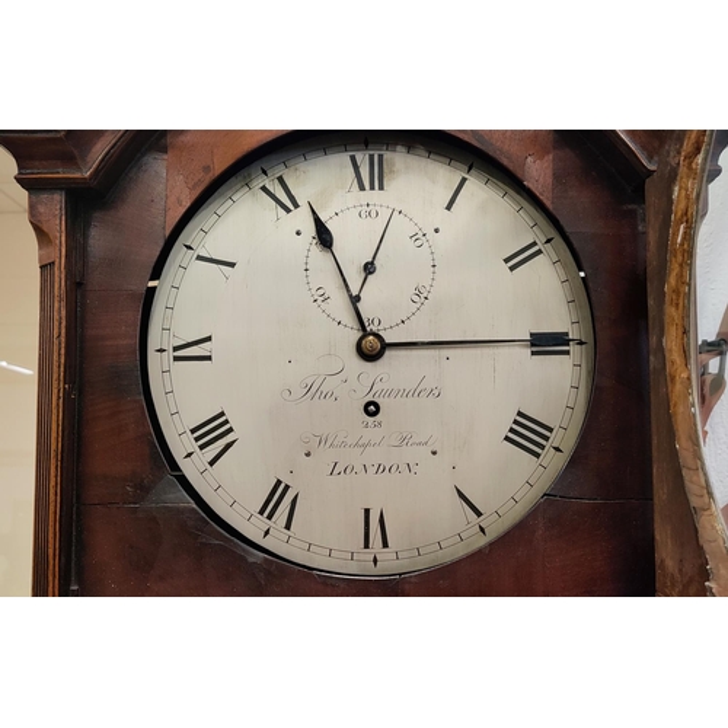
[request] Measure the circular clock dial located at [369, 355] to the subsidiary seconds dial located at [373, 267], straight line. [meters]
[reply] 0.062 meters
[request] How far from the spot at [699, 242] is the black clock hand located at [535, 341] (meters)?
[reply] 0.125 meters
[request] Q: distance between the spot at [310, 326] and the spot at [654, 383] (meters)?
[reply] 0.234 meters
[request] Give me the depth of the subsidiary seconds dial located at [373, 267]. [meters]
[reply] 0.723 meters
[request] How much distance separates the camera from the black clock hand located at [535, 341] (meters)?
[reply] 0.717 meters
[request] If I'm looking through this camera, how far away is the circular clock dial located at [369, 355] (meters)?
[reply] 0.713 meters
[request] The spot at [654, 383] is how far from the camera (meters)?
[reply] 0.693 meters
